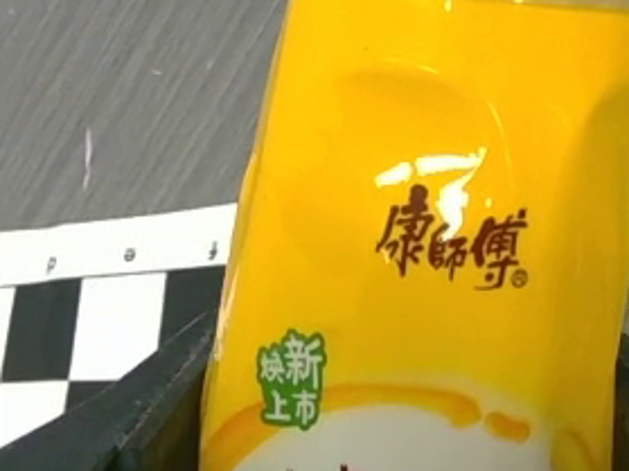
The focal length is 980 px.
Is the yellow bottle at pixel column 431, row 350 in excess of 0.04 m from the lens?
Options: Yes | No
Yes
farther from camera: the surface at column 337, row 66 than the surface at column 41, row 120?
Options: Yes | No
No
Depth order question: does the surface at column 89, row 194 come after the surface at column 368, row 10 going away from the camera?
Options: Yes | No
Yes
Need depth of the surface at column 316, row 318 from the camera.
Options: 0.010 m | 0.021 m | 0.091 m | 0.044 m
0.091 m
What's the range from the camera to the surface at column 474, row 390?
Options: 0.088 m | 0.049 m
0.088 m
